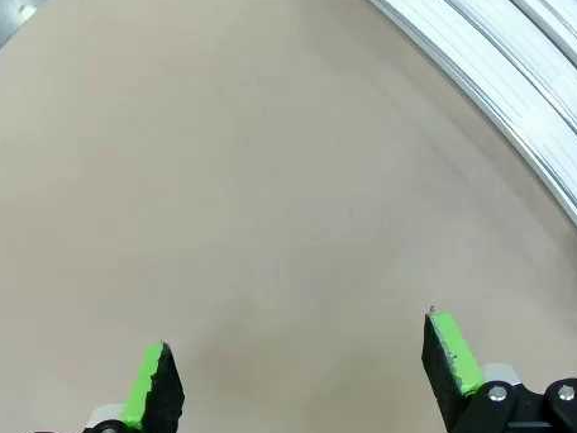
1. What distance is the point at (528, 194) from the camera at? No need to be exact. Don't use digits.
two hundred thirty-four millimetres
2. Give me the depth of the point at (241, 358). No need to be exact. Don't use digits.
two hundred fifty millimetres
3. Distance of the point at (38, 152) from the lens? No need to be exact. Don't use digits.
two hundred eighty-one millimetres
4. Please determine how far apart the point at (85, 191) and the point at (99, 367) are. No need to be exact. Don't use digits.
one hundred thirteen millimetres
